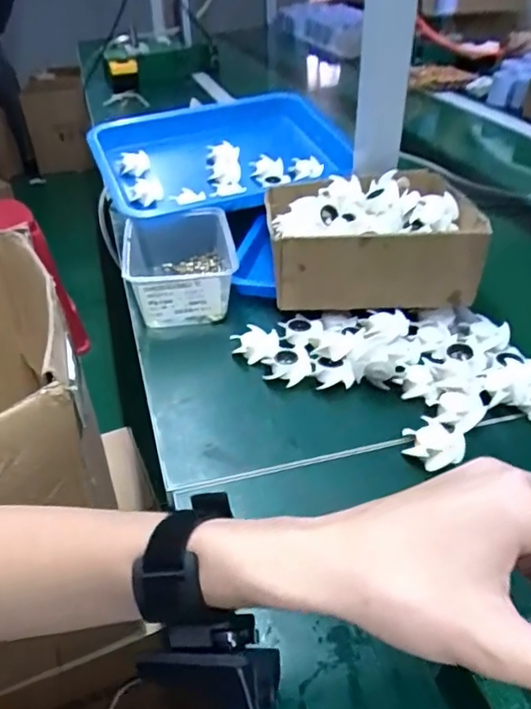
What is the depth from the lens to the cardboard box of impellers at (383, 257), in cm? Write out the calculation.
Edges: (270, 242), (492, 235)
Real span across the view ≈ 23.1 cm
Apparent span = √((492 - 270)² + (242 - 235)²) = 222 px
Focal length ≈ 570 px
Distance = focal length × real span / apparent span = 570 × 23.1 / 222 = 59.3 cm
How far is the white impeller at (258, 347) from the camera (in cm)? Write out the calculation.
Edges: (230, 338), (279, 338)
Real span across the view ≈ 4.8 cm
Apparent span = 279 - 230 = 49 px
Distance = focal length × real span / apparent span = 570 × 4.8 / 49 = 55.8 cm
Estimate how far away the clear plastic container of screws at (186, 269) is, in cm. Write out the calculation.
Edges: (179, 214), (179, 327)
Real span across the view ≈ 12.5 cm
Apparent span = 327 - 214 = 113 px
Distance = focal length × real span / apparent span = 570 × 12.5 / 113 = 63.1 cm
